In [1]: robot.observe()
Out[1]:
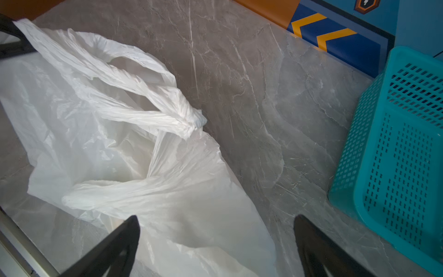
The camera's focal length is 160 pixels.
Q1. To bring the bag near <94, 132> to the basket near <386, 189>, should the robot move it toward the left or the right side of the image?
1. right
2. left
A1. 1.

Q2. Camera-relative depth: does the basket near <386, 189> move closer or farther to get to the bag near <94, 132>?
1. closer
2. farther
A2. 1.

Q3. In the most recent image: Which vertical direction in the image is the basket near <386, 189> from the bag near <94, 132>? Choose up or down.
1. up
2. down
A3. 2.

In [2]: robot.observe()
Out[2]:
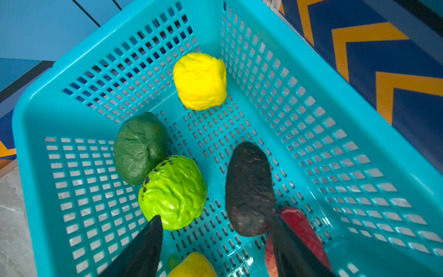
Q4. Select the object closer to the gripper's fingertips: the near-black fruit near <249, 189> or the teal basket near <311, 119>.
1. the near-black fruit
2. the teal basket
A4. 1.

